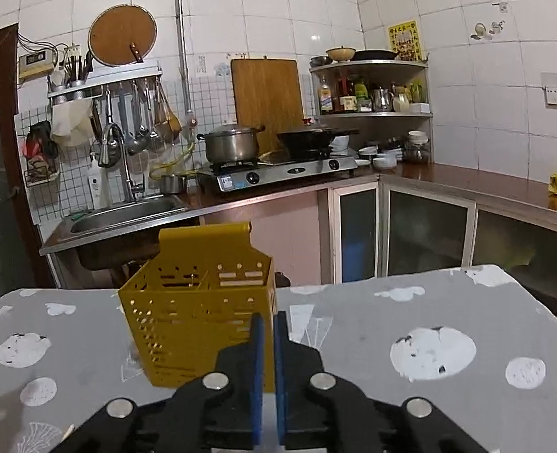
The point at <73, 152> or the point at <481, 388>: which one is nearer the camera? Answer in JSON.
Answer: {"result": "point at <481, 388>"}
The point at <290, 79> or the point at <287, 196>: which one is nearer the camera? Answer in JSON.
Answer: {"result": "point at <287, 196>"}
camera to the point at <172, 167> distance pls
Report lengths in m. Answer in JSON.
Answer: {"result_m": 1.49}
